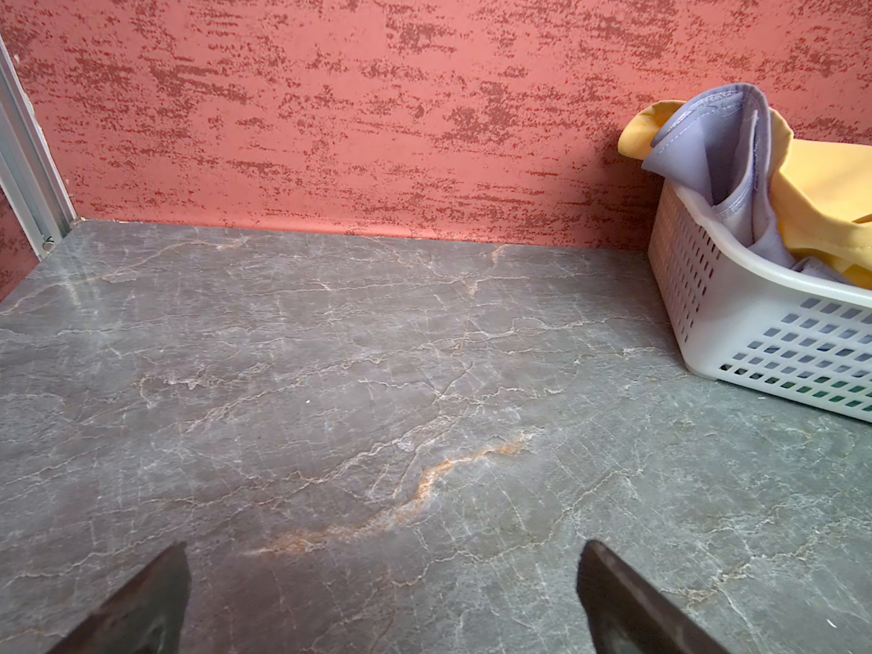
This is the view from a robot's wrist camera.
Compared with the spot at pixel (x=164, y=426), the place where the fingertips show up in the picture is lower.
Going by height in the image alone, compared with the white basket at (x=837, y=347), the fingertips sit lower.
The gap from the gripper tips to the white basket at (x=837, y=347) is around 33.7 centimeters.
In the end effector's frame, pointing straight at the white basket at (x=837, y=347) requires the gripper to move down.
